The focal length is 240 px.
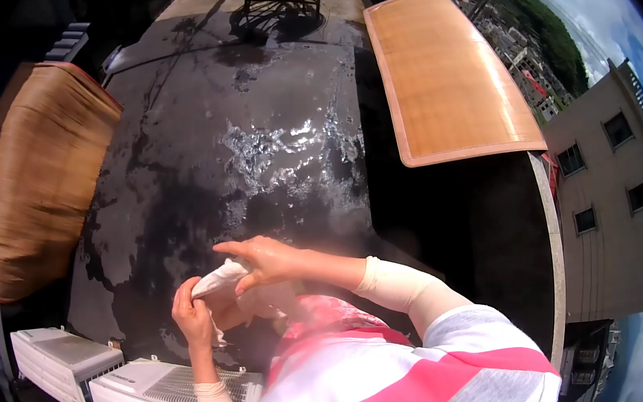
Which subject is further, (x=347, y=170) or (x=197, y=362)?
(x=347, y=170)

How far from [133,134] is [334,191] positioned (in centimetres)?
146.4

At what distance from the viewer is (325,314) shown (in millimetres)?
558

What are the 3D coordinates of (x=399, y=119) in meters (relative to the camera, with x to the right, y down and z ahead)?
(0.429, -0.454, 1.254)

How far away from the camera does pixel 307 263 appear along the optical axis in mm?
346

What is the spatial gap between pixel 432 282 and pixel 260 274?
26.0cm

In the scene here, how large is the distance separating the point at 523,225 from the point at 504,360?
1.330 metres

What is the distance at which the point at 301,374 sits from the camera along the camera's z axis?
21.9 cm

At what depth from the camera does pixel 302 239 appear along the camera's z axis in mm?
1333

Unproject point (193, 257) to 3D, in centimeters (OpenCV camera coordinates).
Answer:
(-69.7, 29.5, 116.5)

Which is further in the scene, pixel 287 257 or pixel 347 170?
pixel 347 170

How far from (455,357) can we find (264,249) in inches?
10.96

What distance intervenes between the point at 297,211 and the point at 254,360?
85.3 cm

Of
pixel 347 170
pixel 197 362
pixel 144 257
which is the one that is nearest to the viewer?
pixel 197 362

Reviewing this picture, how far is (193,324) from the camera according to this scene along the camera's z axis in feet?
1.016

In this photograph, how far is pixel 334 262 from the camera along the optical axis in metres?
0.352

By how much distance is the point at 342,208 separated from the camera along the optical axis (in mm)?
1413

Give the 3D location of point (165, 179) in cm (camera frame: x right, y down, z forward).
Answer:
(-97.5, -14.8, 129.7)

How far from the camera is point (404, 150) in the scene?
3.942 ft

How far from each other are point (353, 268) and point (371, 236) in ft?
3.511

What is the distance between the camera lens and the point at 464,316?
21.0cm

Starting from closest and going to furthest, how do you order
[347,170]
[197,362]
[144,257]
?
[197,362] < [144,257] < [347,170]
